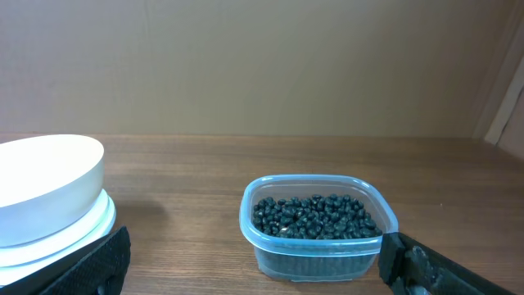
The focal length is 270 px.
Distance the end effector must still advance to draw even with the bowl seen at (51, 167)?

9.9 in

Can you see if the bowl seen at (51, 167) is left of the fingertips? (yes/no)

yes

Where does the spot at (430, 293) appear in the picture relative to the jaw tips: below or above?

below

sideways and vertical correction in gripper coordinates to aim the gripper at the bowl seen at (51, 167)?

11.6 in to the left, 4.3 in down

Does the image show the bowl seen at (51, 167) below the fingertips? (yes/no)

no

